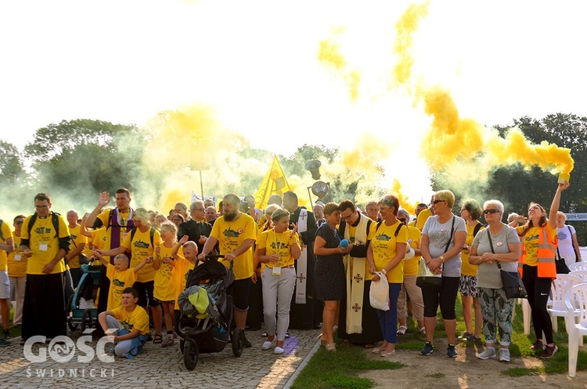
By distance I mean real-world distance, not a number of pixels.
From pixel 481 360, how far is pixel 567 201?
4205 cm

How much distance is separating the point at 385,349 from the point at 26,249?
5.54m

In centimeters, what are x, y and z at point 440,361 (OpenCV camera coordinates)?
(190, 215, 755)

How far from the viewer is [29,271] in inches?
356

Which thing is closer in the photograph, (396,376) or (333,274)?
(396,376)

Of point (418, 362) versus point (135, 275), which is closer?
point (418, 362)

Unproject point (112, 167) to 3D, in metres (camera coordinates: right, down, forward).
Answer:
(-15.98, -2.38, 51.59)

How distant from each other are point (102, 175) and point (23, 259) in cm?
4258

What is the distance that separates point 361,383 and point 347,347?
214cm

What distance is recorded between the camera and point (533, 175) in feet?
145

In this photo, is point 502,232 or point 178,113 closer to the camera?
point 502,232

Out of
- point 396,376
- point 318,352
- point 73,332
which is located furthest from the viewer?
point 73,332

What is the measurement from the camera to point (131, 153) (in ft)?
177

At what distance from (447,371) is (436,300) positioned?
100 centimetres

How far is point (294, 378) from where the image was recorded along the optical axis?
6.74 m

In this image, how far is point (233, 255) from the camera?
7.96 meters

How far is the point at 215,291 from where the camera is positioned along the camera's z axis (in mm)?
7684

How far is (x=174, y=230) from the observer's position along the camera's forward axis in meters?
8.92

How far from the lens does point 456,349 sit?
8.20 m

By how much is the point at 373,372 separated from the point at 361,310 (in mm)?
1408

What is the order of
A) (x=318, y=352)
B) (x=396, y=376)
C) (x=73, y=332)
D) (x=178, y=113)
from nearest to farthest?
1. (x=396, y=376)
2. (x=318, y=352)
3. (x=73, y=332)
4. (x=178, y=113)

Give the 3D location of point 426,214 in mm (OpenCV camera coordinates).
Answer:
(2199, 331, 9695)

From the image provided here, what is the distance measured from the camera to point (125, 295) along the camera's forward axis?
8.30 m
